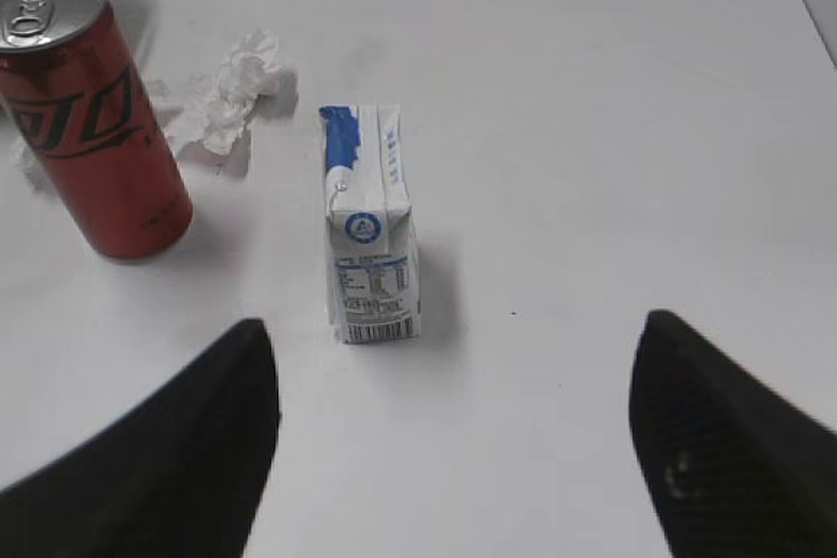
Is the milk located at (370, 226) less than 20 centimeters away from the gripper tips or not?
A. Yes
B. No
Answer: A
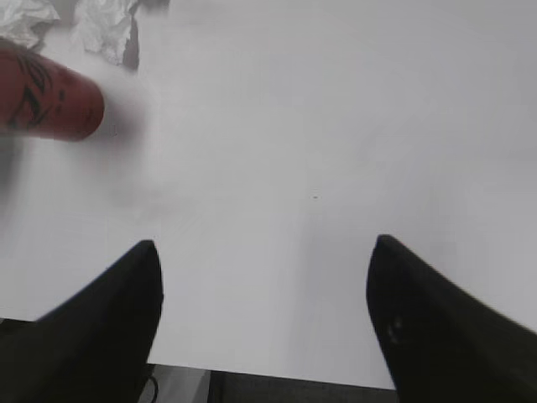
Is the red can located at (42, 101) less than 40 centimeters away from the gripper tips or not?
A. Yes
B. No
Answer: A
